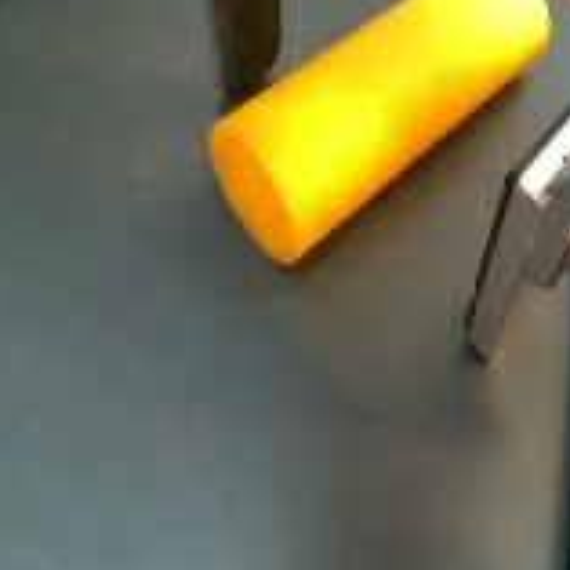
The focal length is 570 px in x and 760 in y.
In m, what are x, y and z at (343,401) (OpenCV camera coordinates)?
(0.013, 0.019, 0.122)

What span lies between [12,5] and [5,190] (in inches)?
2.75

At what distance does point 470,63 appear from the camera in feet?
0.488

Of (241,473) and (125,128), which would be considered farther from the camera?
(125,128)

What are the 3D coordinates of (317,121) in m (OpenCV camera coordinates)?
(0.008, -0.028, 0.131)

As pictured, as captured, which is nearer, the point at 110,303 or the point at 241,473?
the point at 241,473

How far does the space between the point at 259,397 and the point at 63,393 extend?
42 mm

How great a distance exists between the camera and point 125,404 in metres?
0.122

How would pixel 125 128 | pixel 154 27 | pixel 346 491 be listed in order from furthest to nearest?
pixel 154 27 → pixel 125 128 → pixel 346 491

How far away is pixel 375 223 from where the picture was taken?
0.147 metres

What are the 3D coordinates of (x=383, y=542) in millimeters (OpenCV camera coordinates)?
(19, 37, 107)

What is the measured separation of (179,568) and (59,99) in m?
0.115

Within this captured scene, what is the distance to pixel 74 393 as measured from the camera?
12.4 centimetres

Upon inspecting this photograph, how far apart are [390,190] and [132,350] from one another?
7.3cm

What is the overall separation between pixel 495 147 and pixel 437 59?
1.18 inches

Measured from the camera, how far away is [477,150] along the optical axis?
0.524 feet

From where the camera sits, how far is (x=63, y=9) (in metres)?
0.196

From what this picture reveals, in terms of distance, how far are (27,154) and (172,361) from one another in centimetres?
6.9

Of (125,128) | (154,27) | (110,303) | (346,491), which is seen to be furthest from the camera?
(154,27)

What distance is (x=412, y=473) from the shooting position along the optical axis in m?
0.113

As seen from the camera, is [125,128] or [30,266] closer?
[30,266]

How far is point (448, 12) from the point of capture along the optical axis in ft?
0.498

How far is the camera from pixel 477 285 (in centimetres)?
12.4
